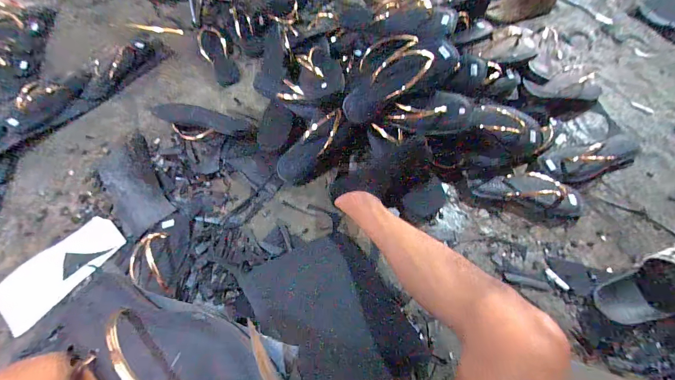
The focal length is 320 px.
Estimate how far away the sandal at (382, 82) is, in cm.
66.0
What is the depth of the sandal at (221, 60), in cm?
90.1
